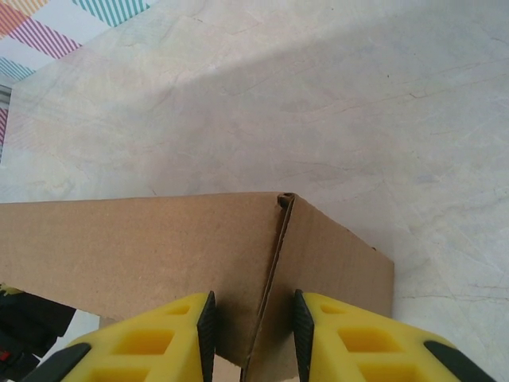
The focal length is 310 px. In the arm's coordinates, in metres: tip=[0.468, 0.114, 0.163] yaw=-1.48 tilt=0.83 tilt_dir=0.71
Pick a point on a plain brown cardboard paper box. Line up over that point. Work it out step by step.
Plain brown cardboard paper box: pixel (115, 259)
Where the gripper would land: (255, 309)
Error right in the picture ≈ -0.062 m
Error up in the picture ≈ 0.015 m
Picture right, in the arm's axes = (cos(yaw), sin(yaw)) = (cos(-1.48), sin(-1.48)) = (0.091, -0.996)
Picture up, in the arm's axes = (-sin(yaw), cos(yaw)) = (0.996, 0.091)
Move = error right * picture right + error up * picture up = -0.062 * (0.091, -0.996) + 0.015 * (0.996, 0.091) = (0.009, 0.063) m
New position = tip + move = (0.468, 0.114) + (0.009, 0.063) = (0.477, 0.177) m
Distance to move = sqrt(0.009^2 + 0.063^2) = 0.064 m
Lined up before the move (within 0.02 m)? 0.064 >= 0.02, so no
